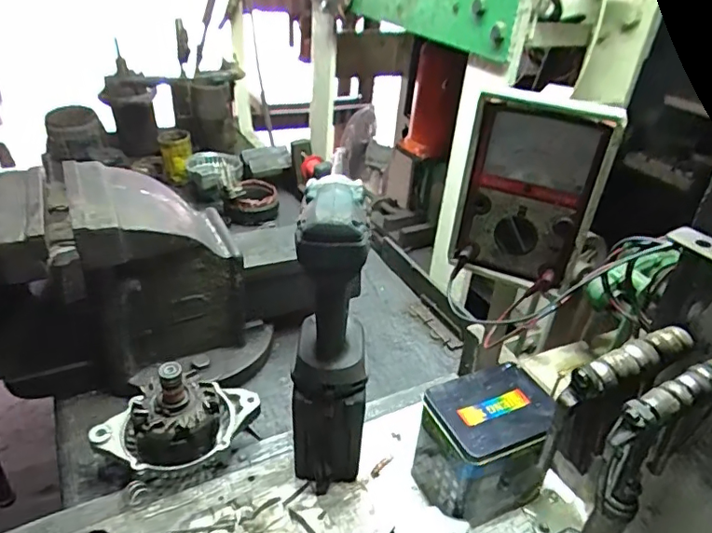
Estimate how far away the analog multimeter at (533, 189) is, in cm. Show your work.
Edge pixels: (551, 105), (503, 274)
True span ≈ 16.1 cm
Span in pixels = √((551 - 503)² + (274 - 105)²) = 176 px
Focal length ≈ 530 px
Depth = focal length × true span / span in pixels = 530 × 16.1 / 176 = 48.5 cm
